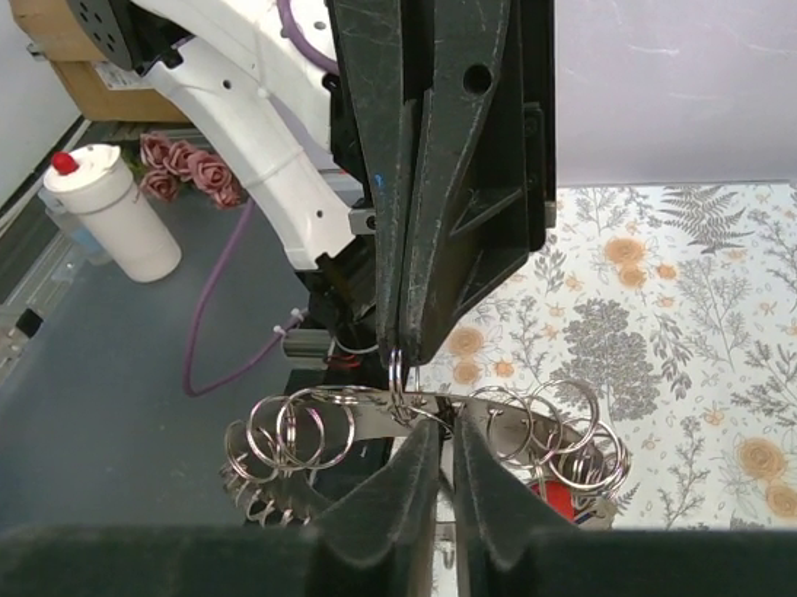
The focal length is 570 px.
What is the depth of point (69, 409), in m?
0.652
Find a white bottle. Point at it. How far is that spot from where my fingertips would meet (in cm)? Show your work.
Where the fingertips would meet: at (445, 429), depth ≈ 14.9 cm
White bottle: at (92, 181), depth ≈ 63.7 cm
Ahead = object depth - fingertip depth = 63.7 - 14.9 = 48.8 cm
Right of the fingertips ≈ -40.2 cm
Down from the fingertips ≈ -21.6 cm
Total distance = √(ahead² + right² + down²) = √(48.8² + (-40.2)² + (-21.6)²) = 66.8 cm
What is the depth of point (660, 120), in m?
0.720
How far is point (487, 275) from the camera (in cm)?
19.4
